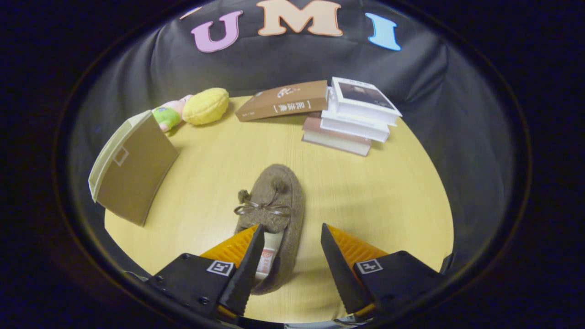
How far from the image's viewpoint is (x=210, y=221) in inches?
9.44

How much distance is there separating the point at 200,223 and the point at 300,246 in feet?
0.648

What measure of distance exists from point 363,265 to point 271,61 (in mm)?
780

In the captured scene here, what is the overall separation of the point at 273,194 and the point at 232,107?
0.462m

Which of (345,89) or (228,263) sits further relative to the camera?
(345,89)

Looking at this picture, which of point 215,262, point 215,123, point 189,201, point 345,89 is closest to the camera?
point 215,262

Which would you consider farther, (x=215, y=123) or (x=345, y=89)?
(x=215, y=123)

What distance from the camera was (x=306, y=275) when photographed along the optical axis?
0.182 metres

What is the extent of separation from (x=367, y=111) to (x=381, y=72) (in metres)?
0.450

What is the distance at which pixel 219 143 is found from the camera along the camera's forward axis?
0.363m

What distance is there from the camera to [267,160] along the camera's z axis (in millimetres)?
325

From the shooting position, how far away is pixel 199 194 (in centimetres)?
27.4

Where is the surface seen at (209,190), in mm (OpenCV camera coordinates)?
(-187, 49, 282)

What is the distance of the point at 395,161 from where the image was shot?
0.311 meters

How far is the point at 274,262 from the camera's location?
149 mm

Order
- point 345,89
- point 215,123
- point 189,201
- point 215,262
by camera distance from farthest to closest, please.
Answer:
point 215,123
point 345,89
point 189,201
point 215,262

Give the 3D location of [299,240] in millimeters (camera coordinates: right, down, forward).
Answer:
(5, 132, 223)

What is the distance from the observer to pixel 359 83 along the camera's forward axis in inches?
16.53

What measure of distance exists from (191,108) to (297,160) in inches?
14.90

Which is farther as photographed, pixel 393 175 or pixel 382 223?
pixel 393 175

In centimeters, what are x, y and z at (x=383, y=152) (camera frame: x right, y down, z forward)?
(21.6, -5.0, 32.6)

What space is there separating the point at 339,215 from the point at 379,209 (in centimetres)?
8.4

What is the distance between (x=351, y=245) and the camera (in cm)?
10.0
